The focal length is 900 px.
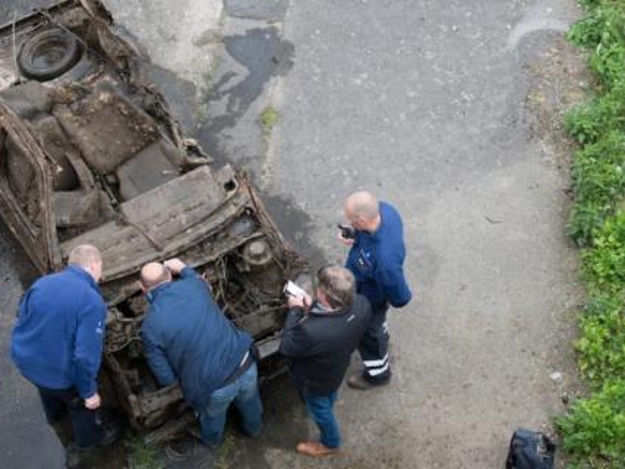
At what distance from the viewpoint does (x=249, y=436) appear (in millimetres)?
7394

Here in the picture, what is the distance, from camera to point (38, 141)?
752 centimetres

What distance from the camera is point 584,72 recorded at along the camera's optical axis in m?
9.95

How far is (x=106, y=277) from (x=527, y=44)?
231 inches

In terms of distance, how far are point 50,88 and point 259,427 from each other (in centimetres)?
351

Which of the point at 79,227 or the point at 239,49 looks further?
the point at 239,49

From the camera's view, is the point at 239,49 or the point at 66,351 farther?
the point at 239,49

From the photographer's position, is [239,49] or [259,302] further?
[239,49]

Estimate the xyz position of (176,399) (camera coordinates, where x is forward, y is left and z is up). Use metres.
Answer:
(6.80, 1.01, -1.22)

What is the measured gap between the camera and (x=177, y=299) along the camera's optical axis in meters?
6.24

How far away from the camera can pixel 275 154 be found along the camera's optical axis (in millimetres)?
9279

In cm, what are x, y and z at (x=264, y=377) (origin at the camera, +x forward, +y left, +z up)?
(741, 39, -116)

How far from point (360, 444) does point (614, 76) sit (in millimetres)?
4982

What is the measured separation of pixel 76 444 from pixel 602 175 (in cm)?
538

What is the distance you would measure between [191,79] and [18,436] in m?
4.25

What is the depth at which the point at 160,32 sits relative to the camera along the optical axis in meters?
10.4

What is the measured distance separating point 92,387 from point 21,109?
2828 mm

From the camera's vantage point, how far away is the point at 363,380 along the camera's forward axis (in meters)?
7.68

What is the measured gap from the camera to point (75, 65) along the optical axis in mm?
8713

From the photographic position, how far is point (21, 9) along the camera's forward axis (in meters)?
10.7

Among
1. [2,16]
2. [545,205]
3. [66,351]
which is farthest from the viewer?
[2,16]

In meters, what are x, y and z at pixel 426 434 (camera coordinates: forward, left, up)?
(7.42, -0.94, -1.65)

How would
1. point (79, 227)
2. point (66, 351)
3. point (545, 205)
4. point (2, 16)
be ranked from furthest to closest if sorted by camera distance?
point (2, 16)
point (545, 205)
point (79, 227)
point (66, 351)
